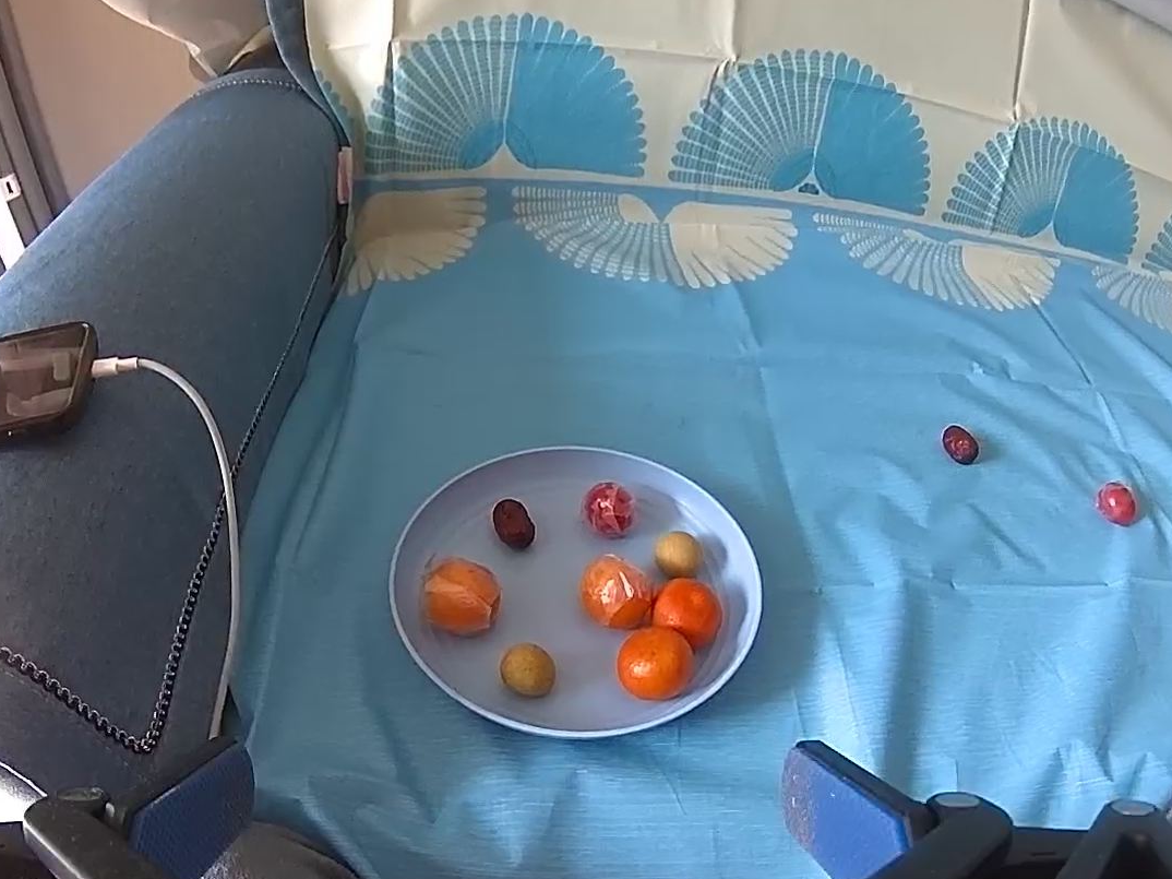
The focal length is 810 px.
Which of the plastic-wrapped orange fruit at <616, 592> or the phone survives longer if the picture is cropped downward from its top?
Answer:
The plastic-wrapped orange fruit
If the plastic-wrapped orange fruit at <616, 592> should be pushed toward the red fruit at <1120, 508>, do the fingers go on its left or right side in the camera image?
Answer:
Left
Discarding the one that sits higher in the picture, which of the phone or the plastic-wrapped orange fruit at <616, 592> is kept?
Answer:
The plastic-wrapped orange fruit
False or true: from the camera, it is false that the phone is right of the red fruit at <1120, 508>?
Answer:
True
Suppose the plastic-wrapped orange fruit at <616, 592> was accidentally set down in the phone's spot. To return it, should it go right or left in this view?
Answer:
Right
